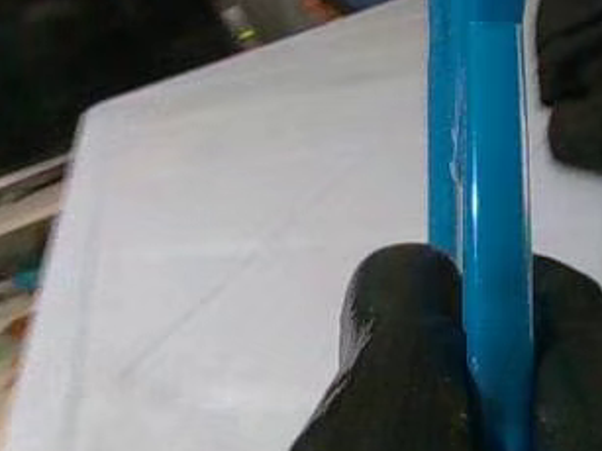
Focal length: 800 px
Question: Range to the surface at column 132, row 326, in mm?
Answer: 361 millimetres

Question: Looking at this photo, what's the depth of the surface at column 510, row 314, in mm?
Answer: 68 millimetres

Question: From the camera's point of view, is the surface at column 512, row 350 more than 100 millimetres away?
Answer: Nope

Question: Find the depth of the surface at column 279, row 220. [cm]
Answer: 41.2 centimetres

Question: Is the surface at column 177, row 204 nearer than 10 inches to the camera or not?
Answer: Nope

